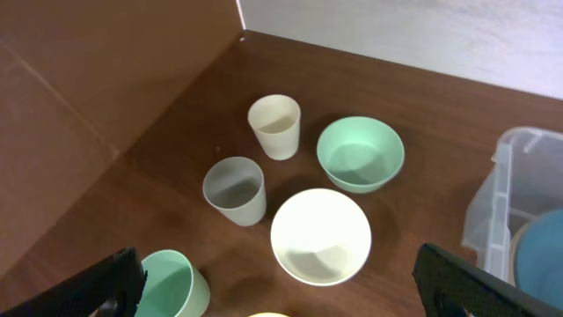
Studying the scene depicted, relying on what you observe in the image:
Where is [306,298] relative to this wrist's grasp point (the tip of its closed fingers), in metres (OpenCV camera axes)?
(0.030, 0.137, 0.255)

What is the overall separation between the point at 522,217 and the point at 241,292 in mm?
373

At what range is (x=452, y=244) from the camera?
36.1 cm

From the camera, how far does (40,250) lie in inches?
17.37

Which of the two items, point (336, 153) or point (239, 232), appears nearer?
point (239, 232)

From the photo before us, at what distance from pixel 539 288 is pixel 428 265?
1.062ft

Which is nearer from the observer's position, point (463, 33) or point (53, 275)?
point (53, 275)

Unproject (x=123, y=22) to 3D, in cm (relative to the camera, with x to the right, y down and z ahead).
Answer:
(-25.6, -22.0, 45.5)

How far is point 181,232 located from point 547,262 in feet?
1.486

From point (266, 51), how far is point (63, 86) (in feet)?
1.280

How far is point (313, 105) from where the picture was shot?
52.9cm

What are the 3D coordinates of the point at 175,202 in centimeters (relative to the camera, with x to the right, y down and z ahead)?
(-17.2, 7.0, 45.6)

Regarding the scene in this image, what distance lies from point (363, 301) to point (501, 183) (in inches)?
7.77

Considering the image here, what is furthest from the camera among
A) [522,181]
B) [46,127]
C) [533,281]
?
[46,127]

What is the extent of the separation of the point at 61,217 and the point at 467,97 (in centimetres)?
71.7

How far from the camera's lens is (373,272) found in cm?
35.6

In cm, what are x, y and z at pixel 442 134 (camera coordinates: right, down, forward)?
(25.5, -4.0, 45.4)

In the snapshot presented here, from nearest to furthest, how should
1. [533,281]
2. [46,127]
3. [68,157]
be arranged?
[533,281], [46,127], [68,157]

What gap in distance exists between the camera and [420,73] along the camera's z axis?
53.8 centimetres

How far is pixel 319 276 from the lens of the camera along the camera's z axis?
1.175 ft

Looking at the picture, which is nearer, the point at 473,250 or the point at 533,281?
the point at 533,281

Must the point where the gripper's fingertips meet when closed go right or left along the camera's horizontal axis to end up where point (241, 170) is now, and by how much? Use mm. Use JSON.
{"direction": "left", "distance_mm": 55}

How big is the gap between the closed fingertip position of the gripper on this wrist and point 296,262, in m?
0.287

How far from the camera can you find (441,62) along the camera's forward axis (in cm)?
52.2

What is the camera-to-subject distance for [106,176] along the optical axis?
1.658 ft

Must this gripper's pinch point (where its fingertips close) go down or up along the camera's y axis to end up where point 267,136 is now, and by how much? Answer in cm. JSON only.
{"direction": "up", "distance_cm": 6.7}

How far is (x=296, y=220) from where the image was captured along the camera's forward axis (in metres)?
0.381
